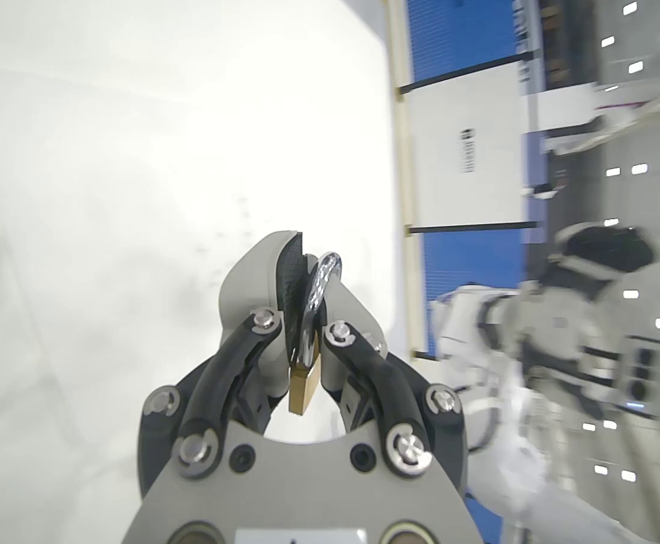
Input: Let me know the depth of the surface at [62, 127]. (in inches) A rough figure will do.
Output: 5 in
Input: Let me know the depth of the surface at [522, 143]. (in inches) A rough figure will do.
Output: 105 in
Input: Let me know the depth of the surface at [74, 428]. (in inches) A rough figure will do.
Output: 6 in
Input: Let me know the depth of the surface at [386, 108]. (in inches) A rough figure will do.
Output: 22 in
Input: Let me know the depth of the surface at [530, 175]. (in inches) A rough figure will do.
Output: 108 in
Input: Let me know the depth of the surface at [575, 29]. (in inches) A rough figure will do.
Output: 111 in
